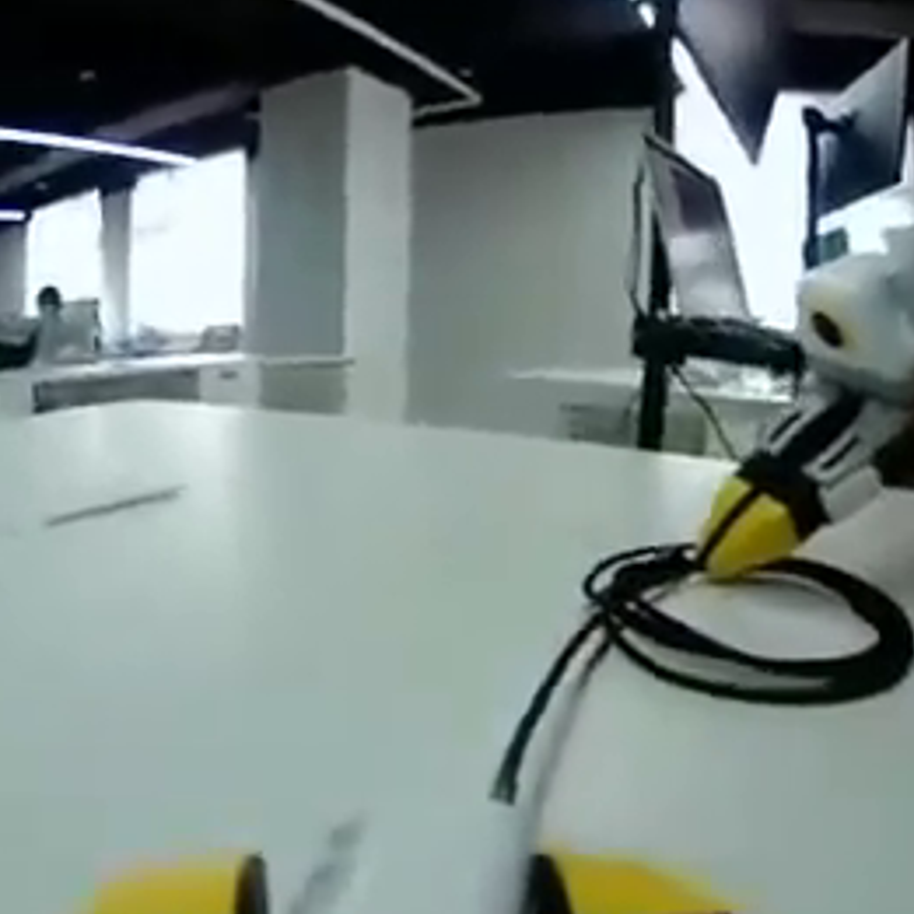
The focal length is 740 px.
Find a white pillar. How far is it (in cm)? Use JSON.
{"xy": [330, 176], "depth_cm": 425.1}
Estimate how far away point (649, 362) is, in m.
0.99
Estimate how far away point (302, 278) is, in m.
4.49
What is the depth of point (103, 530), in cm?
43.3
